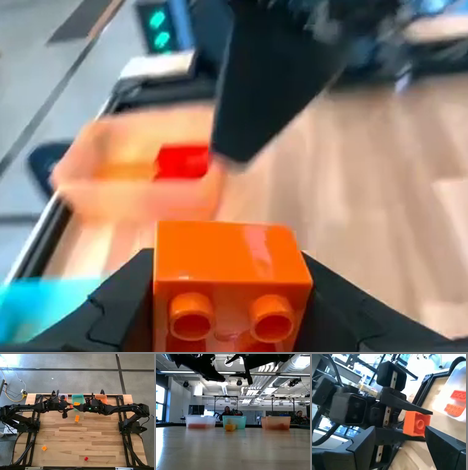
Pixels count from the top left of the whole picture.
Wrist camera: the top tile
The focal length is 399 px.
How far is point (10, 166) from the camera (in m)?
2.37
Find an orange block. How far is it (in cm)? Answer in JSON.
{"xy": [225, 297], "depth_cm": 8.1}
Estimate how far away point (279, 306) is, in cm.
7.8
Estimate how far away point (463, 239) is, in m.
0.35
